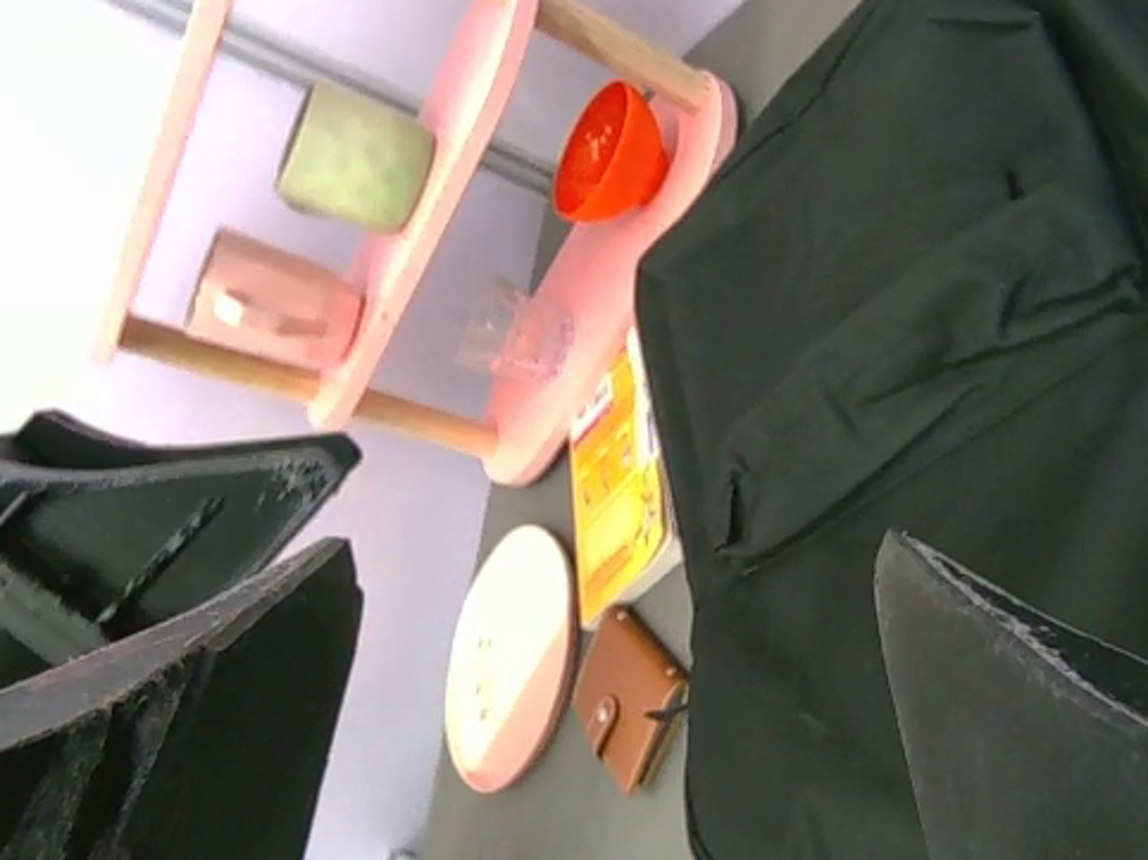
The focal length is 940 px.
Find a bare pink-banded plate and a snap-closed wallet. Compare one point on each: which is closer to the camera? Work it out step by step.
Bare pink-banded plate: at (518, 630), depth ≈ 76.0 cm
Snap-closed wallet: at (629, 689), depth ≈ 57.9 cm
Comparison: 57.9 < 76.0
Answer: snap-closed wallet
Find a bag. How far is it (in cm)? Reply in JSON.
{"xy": [1053, 213], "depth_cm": 30.8}
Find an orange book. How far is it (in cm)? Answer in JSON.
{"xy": [625, 522], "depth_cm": 64.0}
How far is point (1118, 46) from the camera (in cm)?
30.7
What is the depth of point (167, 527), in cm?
27.1
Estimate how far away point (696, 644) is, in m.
0.43
